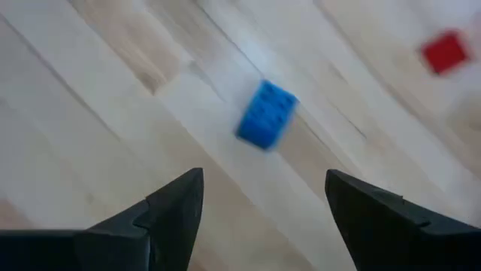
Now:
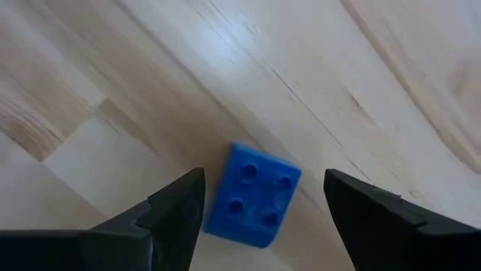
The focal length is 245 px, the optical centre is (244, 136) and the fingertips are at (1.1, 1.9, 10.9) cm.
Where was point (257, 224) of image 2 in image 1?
[268, 125]
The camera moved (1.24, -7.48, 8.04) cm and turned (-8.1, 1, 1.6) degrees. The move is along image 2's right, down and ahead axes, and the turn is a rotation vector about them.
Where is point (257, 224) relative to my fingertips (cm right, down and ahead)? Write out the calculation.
Same point in image 1: (268, 125)
Lens distortion: small
Corrected for the turn = (268, 125) rotated by (8.1, -1, -1.6) degrees = (263, 89)
Parallax in y = 89 - 224 = -135 px
Pixels from centre = 89 - 136 = -47 px
Depth = (focal length · move down - pixels from centre · move ahead) / parallax = (245 · (-7.48) - (-47) · 8.04) / (-135) = (-1832.6 - (-377.88)) / (-135) = -1454.72 / (-135) = 10.8 cm
Right of the camera = (x - centre x) · depth / focal length = (257 - 244) · 10.8 / 245 = 0.6 cm
Down from the camera = (y - centre y) · depth / focal length = (224 - 136) · 10.8 / 245 = 3.9 cm
Offset = (right, down, depth) - fingertips = (0.6, 3.9, 10.8) - (1.1, 1.9, 10.9) = (-0.5, 2.0, -0.1) cm
Between the fingers? no
